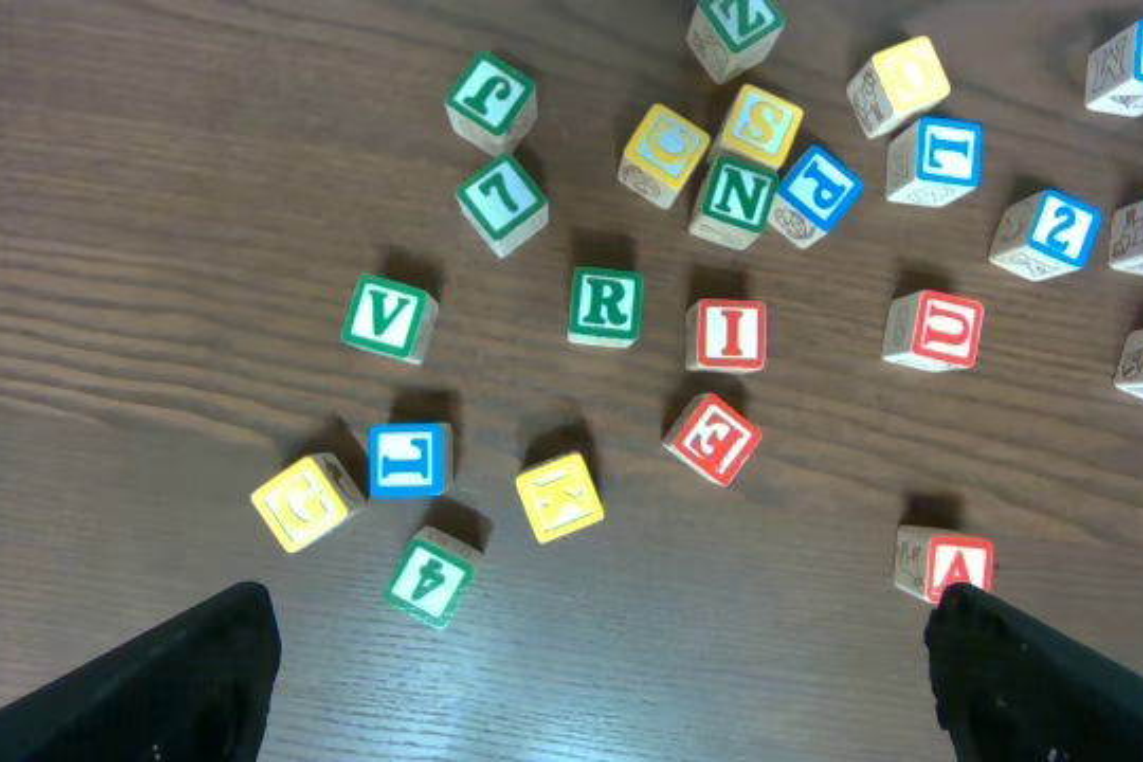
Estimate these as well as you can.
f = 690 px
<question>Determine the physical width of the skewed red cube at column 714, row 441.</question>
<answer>Looks like 34 millimeters.</answer>
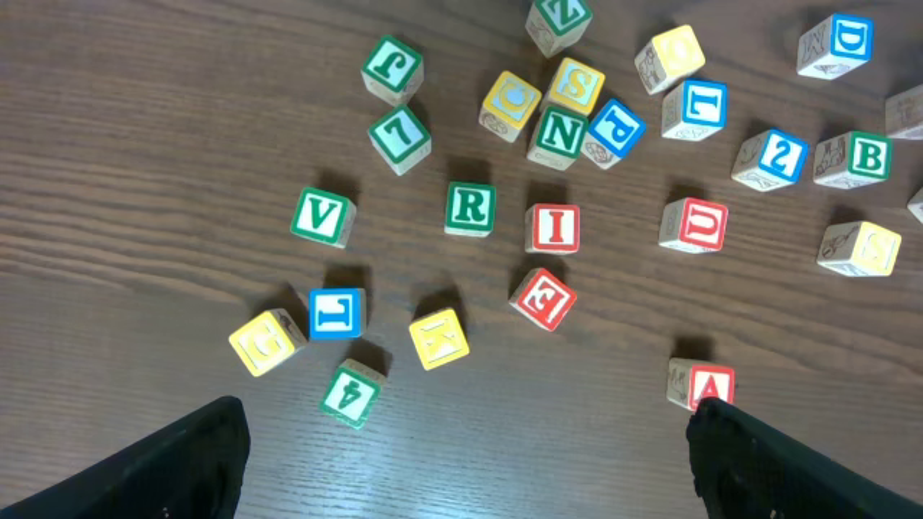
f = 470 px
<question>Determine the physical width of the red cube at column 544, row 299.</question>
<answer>Looks like 34 millimeters.</answer>
